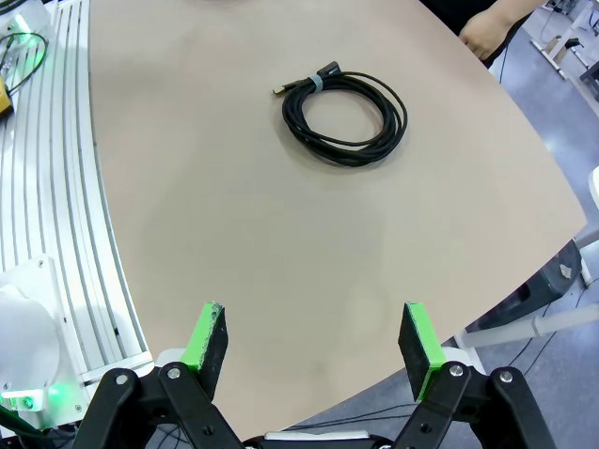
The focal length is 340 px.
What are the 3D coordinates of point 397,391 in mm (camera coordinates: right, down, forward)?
(356, 607, 1103)

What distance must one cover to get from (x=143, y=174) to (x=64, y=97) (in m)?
0.415

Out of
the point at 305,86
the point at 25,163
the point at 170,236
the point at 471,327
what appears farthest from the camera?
the point at 471,327

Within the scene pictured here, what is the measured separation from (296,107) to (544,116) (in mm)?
2386

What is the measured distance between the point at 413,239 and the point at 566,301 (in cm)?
161.0

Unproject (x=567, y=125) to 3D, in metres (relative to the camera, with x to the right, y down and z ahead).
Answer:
(2.004, -0.752, 1.904)

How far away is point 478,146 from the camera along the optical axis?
0.406m

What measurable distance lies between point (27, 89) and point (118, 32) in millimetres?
332

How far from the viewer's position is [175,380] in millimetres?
88

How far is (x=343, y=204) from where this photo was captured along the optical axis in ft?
1.118

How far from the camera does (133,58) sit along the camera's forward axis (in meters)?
0.388

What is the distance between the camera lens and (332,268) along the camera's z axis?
31.3 cm

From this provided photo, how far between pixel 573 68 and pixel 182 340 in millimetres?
3868

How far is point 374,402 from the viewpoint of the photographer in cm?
107.9

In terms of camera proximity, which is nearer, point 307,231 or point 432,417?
point 432,417

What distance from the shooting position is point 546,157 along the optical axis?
427 mm

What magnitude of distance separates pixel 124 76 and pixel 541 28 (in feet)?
12.610

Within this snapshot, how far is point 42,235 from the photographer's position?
421mm

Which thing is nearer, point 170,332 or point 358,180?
point 170,332

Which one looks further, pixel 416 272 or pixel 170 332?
pixel 416 272

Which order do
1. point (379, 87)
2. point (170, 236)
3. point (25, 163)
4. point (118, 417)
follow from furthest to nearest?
1. point (25, 163)
2. point (379, 87)
3. point (170, 236)
4. point (118, 417)

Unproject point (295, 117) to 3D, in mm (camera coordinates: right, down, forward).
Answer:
(-4, -116, 358)

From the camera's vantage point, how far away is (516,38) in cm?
231.2
